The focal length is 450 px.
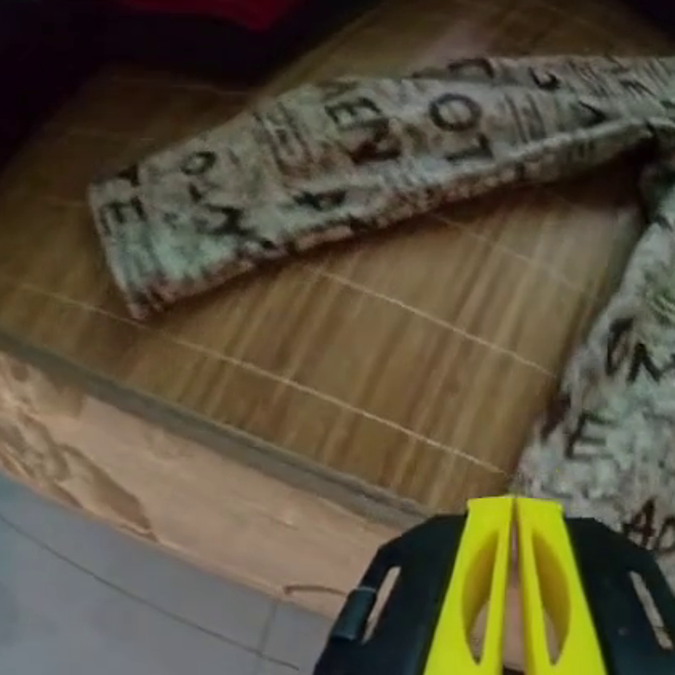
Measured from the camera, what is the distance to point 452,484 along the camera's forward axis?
0.26 metres

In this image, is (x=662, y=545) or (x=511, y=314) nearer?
(x=662, y=545)

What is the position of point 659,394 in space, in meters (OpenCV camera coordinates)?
(0.212, 0.025, 0.253)

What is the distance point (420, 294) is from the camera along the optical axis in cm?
30.9

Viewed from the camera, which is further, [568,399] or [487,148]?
[487,148]

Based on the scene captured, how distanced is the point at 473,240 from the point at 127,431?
27.3 cm

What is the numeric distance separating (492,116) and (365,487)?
30.0 cm

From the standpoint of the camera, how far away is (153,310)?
0.33 m

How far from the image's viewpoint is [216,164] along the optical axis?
36.3cm

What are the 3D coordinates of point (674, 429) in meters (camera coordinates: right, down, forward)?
(0.221, 0.048, 0.242)

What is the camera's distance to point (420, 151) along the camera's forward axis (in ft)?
1.14

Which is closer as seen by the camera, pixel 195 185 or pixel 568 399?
pixel 568 399

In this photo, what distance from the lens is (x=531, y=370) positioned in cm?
28.0

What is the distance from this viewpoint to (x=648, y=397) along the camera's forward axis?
0.827ft

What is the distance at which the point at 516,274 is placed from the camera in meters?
0.31

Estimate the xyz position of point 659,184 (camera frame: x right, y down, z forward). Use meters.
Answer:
(0.256, -0.158, 0.333)

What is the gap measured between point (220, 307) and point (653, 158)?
1.242ft

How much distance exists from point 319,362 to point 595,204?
0.824 feet

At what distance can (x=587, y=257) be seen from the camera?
12.38 inches

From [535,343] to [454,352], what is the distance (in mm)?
57

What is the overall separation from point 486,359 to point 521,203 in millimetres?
138
